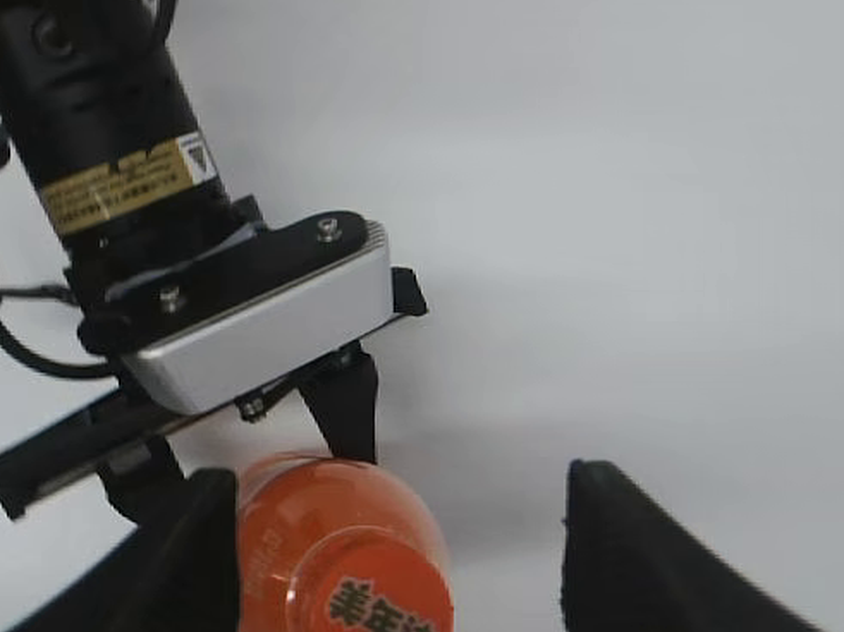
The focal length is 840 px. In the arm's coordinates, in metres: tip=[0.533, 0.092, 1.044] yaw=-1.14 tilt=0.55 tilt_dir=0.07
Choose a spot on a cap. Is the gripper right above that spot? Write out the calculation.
Cap: at (382, 613)
Where the gripper would land: (325, 484)
Error right in the picture ≈ 0.004 m
Error up in the picture ≈ -0.022 m
Picture right, in the arm's axes = (cos(yaw), sin(yaw)) = (cos(-1.14), sin(-1.14)) = (0.418, -0.909)
Picture up, in the arm's axes = (-sin(yaw), cos(yaw)) = (0.909, 0.418)
Move = error right · picture right + error up · picture up = 0.004 · (0.418, -0.909) + (-0.022) · (0.909, 0.418) = (-0.018, -0.013) m
Goal = tip + move = (0.533, 0.092) + (-0.018, -0.013) = (0.515, 0.079) m
Length of the move = √((-0.018)² + (-0.013)²) = 0.022 m
Lined up (within 0.02 m)? 0.022 ≥ 0.02, so no
